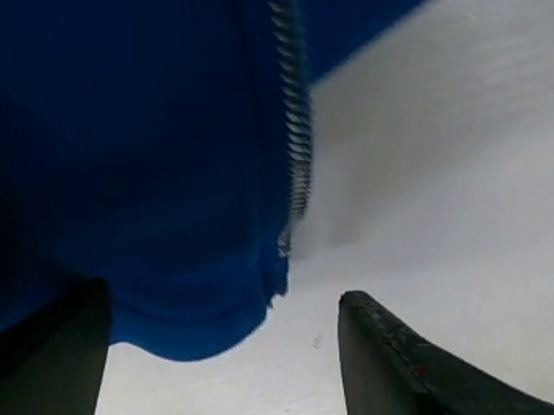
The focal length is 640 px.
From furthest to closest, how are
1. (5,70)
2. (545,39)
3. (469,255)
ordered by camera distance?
1. (469,255)
2. (545,39)
3. (5,70)

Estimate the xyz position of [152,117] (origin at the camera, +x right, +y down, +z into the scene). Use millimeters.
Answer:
(-23, -17, 118)

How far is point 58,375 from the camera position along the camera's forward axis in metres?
0.109

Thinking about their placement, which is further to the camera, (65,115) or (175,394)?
(175,394)

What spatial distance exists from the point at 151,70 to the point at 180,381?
0.108m

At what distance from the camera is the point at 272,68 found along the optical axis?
0.382ft

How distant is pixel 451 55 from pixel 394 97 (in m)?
0.014

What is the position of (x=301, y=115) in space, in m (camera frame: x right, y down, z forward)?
(0.005, -0.018, 0.126)

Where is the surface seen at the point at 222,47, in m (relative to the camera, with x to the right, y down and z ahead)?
(-0.010, -0.028, 0.112)

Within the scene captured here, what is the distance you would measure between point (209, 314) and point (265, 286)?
0.016 meters

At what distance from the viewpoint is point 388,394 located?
0.094 meters

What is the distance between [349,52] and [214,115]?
0.096 ft

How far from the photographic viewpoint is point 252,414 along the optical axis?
0.679 ft

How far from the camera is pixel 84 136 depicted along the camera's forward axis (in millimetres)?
117

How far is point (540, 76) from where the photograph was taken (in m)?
0.139

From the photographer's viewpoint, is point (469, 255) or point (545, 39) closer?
point (545, 39)

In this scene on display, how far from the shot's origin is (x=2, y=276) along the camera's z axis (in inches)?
5.01

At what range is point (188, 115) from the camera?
11.9cm

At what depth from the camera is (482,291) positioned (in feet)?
0.605

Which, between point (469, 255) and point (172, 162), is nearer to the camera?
point (172, 162)

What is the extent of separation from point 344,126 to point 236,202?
0.095ft

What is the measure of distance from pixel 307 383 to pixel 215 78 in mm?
118

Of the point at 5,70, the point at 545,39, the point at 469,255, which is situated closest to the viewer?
the point at 5,70
